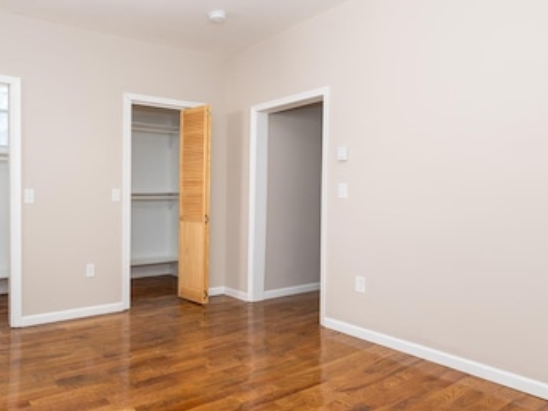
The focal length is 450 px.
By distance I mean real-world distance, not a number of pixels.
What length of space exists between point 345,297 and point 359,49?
1.93 meters

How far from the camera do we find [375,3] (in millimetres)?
3573

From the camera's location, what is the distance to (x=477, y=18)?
3.05 meters

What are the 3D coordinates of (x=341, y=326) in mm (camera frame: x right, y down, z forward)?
(513, 981, 3795)

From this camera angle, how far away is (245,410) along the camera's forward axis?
2.31 meters

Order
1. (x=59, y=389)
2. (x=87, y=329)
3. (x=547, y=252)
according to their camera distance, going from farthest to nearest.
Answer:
(x=87, y=329) → (x=547, y=252) → (x=59, y=389)

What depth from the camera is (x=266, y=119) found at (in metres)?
4.67

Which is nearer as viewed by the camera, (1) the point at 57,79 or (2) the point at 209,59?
(1) the point at 57,79

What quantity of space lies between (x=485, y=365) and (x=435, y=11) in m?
2.26

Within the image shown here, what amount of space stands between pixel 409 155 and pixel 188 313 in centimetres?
230

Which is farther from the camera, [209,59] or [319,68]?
[209,59]

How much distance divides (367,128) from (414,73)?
492mm

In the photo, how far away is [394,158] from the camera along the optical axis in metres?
3.48

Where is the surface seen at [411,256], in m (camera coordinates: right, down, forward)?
(0.91, 0.36, 3.38)

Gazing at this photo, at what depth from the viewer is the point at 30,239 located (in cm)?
349

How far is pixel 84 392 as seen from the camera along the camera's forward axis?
235 cm

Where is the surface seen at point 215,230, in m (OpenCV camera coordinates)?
(-0.66, 0.27, 4.90)

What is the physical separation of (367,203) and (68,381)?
8.06 feet

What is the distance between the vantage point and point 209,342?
11.0 ft

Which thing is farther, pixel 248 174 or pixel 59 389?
pixel 248 174

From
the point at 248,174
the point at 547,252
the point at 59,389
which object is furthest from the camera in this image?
the point at 248,174

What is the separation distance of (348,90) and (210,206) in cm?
183

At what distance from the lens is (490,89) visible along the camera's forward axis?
299 cm
